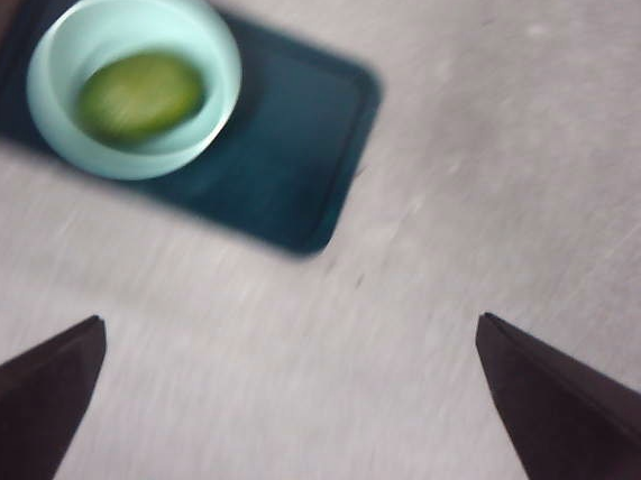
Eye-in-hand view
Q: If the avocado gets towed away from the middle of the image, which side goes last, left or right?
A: Right.
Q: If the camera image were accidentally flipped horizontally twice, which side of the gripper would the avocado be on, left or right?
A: Left.
